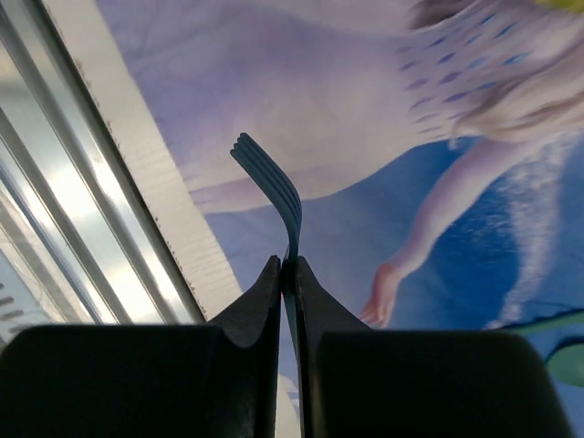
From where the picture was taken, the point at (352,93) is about 0.191 m away.
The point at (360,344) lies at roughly 0.033 m from the camera.
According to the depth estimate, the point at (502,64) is 0.189 m from the camera.
